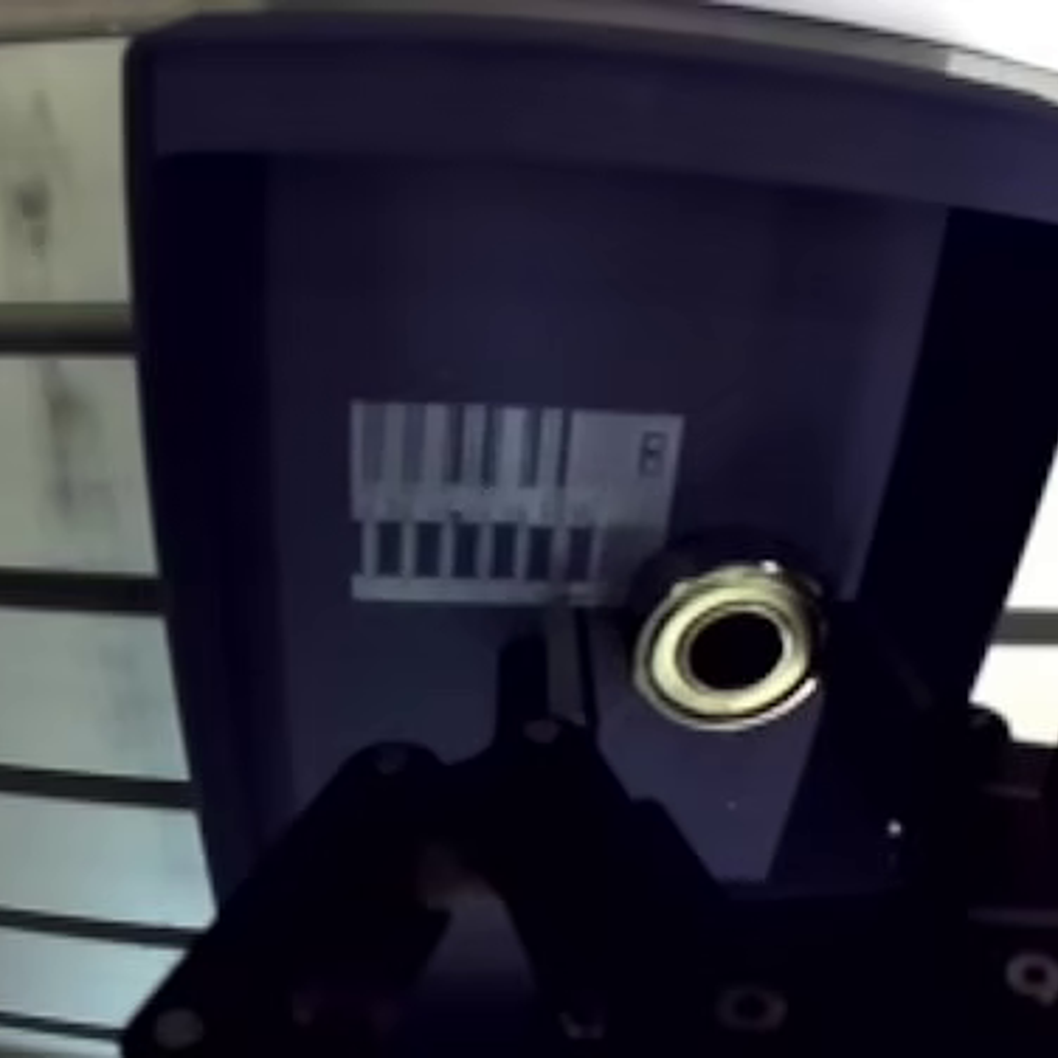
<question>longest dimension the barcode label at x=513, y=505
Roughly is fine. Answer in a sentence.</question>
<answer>The span of the barcode label at x=513, y=505 along its longest direction is 5 cm.</answer>
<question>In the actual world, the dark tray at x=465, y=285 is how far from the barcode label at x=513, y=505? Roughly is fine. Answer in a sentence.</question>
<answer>The straight-line distance between the dark tray at x=465, y=285 and the barcode label at x=513, y=505 is 4 cm.</answer>
